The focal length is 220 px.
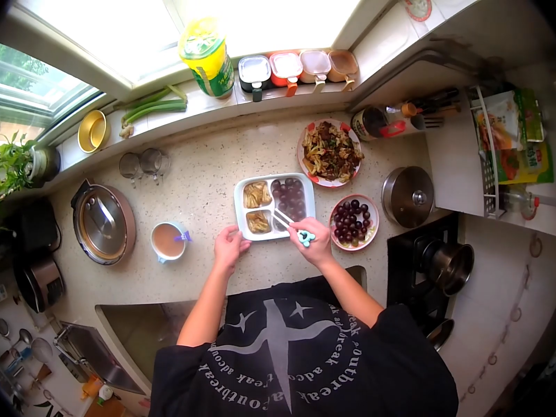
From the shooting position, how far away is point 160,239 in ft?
1.907

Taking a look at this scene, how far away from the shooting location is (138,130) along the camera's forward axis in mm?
444

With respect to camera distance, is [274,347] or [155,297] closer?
[274,347]

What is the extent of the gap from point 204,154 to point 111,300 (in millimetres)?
710

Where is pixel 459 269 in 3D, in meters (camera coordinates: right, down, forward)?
(0.785, 0.268, 0.650)

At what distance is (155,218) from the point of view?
2.030 feet

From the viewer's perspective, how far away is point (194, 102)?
0.454 m

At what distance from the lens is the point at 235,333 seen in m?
0.392

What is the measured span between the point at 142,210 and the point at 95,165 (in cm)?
24.0

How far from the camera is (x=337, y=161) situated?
24.10 inches

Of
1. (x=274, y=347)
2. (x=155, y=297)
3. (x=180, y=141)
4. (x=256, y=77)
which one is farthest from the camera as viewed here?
(x=155, y=297)

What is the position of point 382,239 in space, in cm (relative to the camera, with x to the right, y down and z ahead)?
(38.1, 11.4, 71.3)

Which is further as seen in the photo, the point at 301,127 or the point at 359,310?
the point at 301,127

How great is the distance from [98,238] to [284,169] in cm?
70.6

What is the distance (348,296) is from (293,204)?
312 mm

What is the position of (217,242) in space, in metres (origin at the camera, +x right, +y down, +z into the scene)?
(-0.167, 0.096, 0.577)

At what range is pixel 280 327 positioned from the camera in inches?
13.97

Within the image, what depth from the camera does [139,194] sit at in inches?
23.80

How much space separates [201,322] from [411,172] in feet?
2.495

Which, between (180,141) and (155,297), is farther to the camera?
(155,297)

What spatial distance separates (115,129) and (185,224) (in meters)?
0.366

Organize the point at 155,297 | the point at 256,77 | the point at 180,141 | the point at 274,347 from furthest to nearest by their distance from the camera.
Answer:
the point at 155,297
the point at 180,141
the point at 256,77
the point at 274,347

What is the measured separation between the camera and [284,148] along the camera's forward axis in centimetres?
63.1
